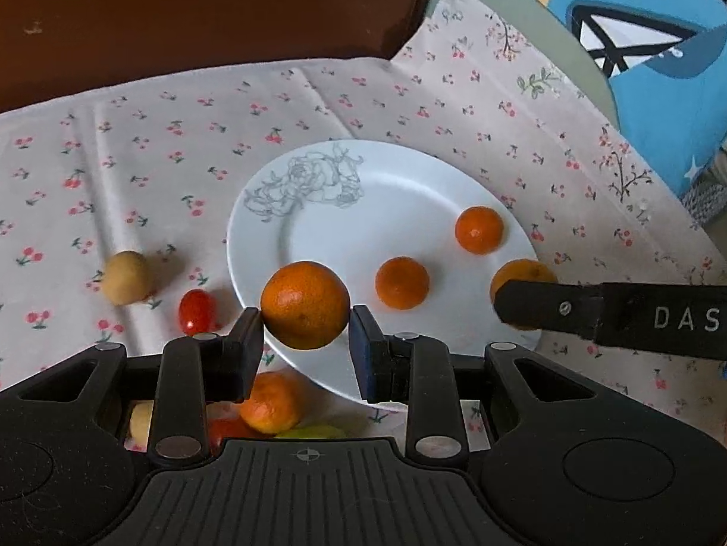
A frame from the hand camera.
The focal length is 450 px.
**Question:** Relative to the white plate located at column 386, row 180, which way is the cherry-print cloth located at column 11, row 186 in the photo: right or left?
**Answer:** Left

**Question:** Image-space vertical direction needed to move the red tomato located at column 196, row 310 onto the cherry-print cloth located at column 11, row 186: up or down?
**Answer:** Up

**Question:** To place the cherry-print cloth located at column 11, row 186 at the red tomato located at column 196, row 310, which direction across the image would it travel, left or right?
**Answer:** Right

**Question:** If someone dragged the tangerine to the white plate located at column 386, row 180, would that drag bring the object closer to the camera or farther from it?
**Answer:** Farther

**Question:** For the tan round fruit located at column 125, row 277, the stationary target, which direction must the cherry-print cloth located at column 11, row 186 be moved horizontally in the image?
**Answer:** Right

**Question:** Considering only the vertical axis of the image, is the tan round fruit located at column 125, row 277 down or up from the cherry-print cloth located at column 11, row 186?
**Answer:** Down

